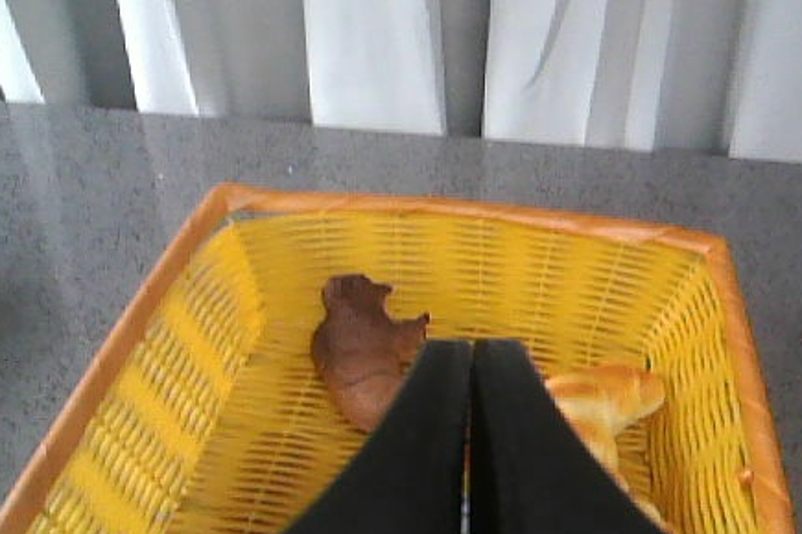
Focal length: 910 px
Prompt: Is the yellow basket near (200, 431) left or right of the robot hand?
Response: Left

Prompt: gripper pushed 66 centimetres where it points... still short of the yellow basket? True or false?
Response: False

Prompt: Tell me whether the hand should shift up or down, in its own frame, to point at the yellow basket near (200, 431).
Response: Down

